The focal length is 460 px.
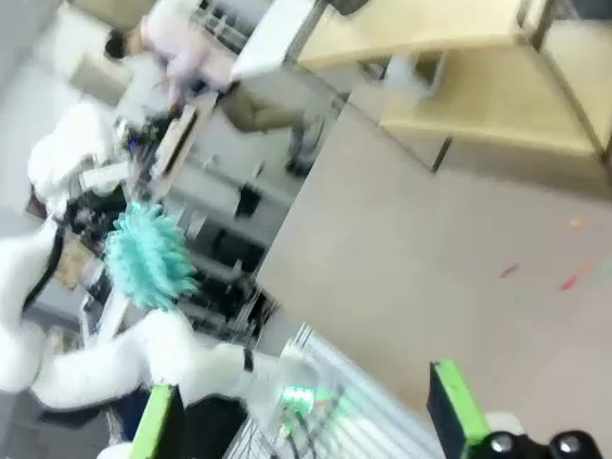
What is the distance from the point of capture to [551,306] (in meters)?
0.552

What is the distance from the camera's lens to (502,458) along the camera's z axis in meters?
0.088

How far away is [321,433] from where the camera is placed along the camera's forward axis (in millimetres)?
876

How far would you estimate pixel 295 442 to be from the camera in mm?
904

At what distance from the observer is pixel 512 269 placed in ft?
2.103

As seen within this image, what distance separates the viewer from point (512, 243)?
661 millimetres

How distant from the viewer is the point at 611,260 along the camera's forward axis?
19.46 inches

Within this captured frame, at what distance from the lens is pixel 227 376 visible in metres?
0.850
